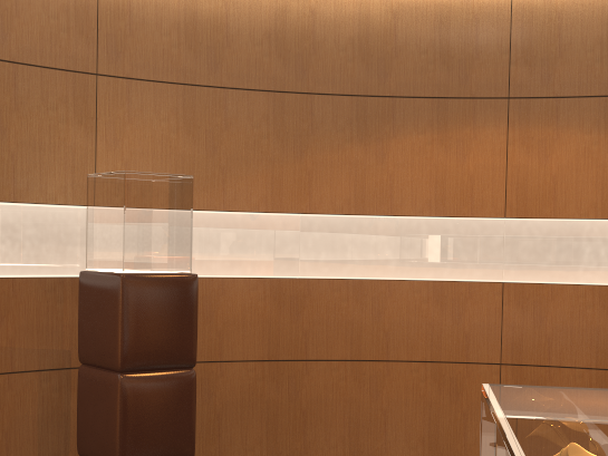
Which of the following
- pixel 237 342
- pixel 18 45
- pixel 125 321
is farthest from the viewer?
pixel 237 342

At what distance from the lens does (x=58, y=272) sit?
5459 mm

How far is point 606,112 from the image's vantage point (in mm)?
6135

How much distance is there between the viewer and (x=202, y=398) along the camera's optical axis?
5949 mm

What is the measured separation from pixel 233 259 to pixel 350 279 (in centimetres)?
76

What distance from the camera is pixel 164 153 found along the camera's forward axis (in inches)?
230

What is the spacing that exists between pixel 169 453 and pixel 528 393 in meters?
2.44

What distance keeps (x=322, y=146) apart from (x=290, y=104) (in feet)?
1.08

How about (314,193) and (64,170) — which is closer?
(64,170)

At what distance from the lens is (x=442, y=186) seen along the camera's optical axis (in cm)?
629

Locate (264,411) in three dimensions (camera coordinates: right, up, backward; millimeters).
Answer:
(-243, -1146, -6100)

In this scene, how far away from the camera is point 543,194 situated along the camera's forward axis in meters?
6.22

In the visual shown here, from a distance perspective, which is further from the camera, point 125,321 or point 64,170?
point 64,170

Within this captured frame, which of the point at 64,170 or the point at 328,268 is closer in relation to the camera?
the point at 64,170

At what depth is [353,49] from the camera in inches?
247

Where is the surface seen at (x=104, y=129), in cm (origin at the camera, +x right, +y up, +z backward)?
(-114, 56, -564)

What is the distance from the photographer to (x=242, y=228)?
19.9 feet

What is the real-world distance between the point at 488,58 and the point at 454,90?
0.28 m

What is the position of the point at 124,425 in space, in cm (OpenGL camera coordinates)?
(-88, -96, -475)

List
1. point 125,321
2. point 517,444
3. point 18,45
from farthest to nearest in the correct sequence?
point 18,45, point 125,321, point 517,444

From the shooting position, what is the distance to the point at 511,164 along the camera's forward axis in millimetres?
6254

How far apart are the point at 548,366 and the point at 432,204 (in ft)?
4.07

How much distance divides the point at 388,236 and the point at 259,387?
49.2 inches
